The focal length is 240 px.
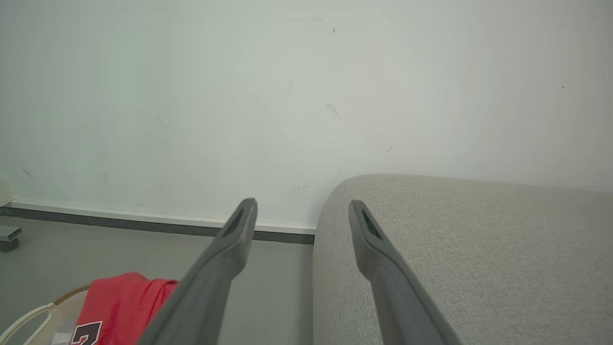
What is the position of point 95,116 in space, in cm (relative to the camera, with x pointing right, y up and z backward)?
(-53.4, 18.8, -57.6)

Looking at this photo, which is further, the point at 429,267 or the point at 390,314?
the point at 429,267

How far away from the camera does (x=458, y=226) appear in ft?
1.03

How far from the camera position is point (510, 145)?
58.1cm

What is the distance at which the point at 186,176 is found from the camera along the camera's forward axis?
2.156 feet

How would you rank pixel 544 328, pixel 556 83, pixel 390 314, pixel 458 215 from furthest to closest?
pixel 556 83 > pixel 458 215 > pixel 544 328 > pixel 390 314

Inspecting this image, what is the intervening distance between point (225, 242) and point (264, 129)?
1.756 ft

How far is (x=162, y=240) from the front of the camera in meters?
0.73

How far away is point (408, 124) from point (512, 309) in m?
0.45

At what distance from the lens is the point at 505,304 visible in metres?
0.22

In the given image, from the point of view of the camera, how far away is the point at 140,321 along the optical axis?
380 mm

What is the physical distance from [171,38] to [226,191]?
15.12 inches

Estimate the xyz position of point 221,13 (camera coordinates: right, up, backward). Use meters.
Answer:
(-0.171, 0.361, -0.464)

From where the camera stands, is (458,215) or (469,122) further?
(469,122)

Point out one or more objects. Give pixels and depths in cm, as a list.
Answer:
- seat (479, 249): 27.8 cm
- clothing (119, 301): 39.5 cm

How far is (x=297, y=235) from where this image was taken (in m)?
0.75

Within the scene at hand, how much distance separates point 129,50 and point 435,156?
77.1cm

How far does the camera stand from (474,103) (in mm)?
535
